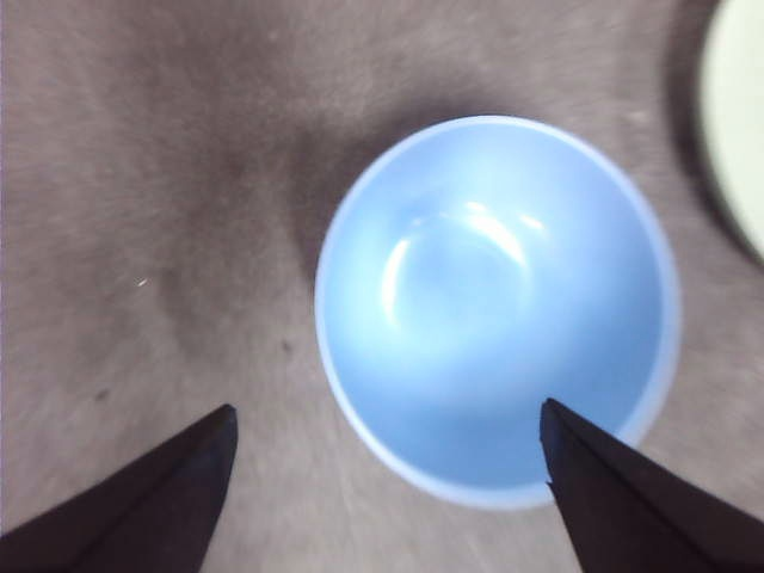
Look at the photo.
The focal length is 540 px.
Q1. What's the approach-axis offset to the blue bowl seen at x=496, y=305 from the fingertips, in millimetres? A rough figure will do.
A1. 122

Q2. Say whether the arm needs to shift left or right to align with the blue bowl.
A2. right

